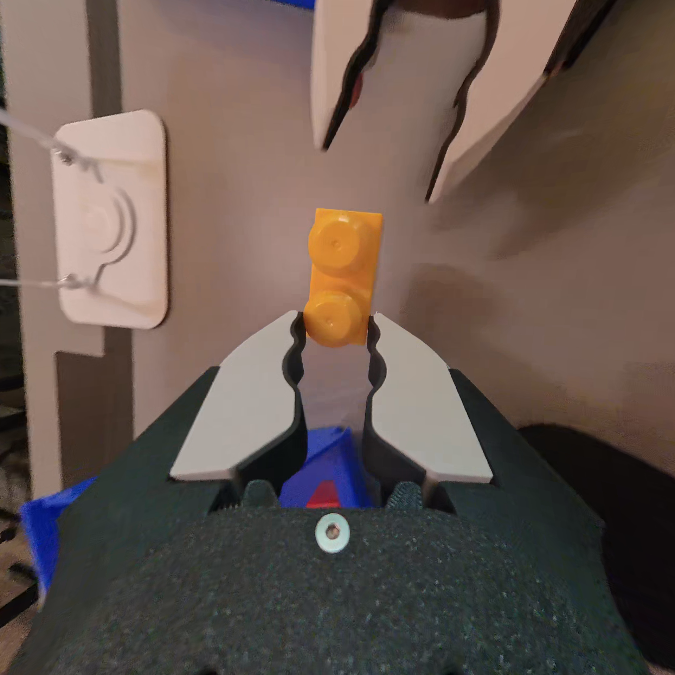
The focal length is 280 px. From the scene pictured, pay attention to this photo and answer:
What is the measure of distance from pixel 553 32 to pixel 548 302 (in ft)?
0.529

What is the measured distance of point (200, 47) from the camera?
0.273 m

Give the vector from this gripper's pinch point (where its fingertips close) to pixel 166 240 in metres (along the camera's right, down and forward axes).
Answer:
(-0.184, -0.095, 0.163)

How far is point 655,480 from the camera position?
0.192 metres

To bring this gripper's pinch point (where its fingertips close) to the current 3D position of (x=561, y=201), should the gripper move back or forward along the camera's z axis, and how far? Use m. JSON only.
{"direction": "forward", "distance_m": 0.060}

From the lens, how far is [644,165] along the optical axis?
18.9cm

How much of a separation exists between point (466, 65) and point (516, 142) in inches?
2.75

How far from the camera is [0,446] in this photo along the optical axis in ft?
5.424

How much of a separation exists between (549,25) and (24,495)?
264.4cm

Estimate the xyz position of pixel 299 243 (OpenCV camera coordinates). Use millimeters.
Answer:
(-35, -87, 264)

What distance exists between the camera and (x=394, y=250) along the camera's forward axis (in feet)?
0.789

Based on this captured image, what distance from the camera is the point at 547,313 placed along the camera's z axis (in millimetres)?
213

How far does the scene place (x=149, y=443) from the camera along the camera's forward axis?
6.8cm

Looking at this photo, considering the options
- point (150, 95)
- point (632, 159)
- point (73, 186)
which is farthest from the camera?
point (73, 186)

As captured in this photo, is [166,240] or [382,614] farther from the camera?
[166,240]

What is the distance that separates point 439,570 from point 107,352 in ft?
1.400

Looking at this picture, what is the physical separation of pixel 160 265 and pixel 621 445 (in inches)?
17.33

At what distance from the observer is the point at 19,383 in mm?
1431

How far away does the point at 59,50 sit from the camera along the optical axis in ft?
1.060

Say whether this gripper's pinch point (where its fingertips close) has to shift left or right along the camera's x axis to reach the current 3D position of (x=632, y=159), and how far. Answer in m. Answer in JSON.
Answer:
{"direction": "right", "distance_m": 0.199}

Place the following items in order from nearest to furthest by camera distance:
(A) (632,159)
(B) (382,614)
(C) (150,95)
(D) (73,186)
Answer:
(B) (382,614), (A) (632,159), (C) (150,95), (D) (73,186)

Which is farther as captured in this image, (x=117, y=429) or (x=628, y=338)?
(x=117, y=429)

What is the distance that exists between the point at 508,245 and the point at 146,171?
0.359m

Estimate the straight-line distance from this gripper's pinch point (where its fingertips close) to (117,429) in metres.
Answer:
0.369

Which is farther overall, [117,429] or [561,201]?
[117,429]

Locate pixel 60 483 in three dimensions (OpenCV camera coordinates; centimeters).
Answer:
(-38.9, 20.5, 39.7)

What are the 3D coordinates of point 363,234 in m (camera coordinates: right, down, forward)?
(0.011, -0.042, 0.116)
